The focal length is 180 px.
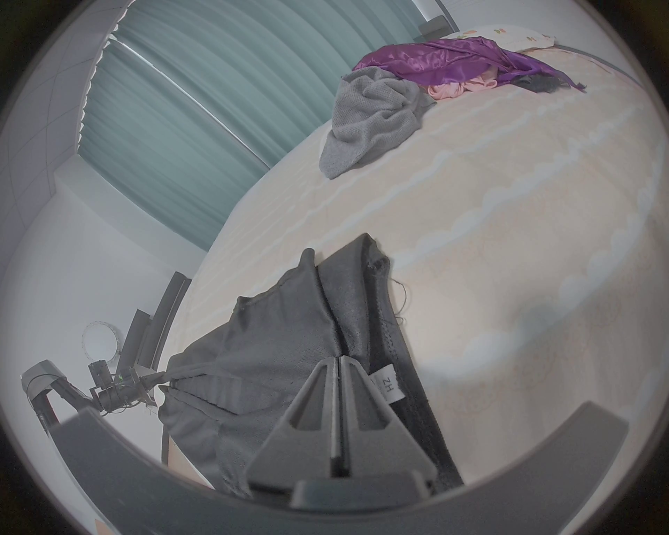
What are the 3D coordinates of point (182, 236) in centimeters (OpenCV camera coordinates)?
(-209.7, -43.1, 202.2)

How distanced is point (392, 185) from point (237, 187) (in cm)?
182.2

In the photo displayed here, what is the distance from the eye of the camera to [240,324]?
189mm

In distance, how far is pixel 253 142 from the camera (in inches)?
47.70

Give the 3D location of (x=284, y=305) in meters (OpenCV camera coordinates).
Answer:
(-0.045, 0.034, 0.158)

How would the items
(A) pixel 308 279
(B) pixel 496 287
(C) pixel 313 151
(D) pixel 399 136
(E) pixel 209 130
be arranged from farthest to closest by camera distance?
1. (E) pixel 209 130
2. (C) pixel 313 151
3. (D) pixel 399 136
4. (A) pixel 308 279
5. (B) pixel 496 287

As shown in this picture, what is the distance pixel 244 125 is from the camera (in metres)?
1.095

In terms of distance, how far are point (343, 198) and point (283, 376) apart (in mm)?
207

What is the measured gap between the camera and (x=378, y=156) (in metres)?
0.229

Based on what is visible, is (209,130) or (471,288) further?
(209,130)

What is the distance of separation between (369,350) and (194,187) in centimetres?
222.6

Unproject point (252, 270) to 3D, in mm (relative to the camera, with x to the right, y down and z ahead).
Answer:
(-141, 5, 295)

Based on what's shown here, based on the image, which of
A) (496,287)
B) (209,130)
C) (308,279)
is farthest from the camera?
(209,130)

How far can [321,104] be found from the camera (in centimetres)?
101.5

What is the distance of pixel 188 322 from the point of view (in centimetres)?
46.5

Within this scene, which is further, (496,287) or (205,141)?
(205,141)

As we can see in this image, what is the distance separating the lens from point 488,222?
0.094 m

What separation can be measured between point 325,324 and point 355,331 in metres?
0.022

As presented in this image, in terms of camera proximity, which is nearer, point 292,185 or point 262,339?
point 262,339

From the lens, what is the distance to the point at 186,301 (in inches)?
27.46

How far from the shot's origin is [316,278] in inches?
5.59

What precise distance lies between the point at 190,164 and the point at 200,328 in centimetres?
183.6

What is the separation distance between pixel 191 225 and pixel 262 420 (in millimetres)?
2600
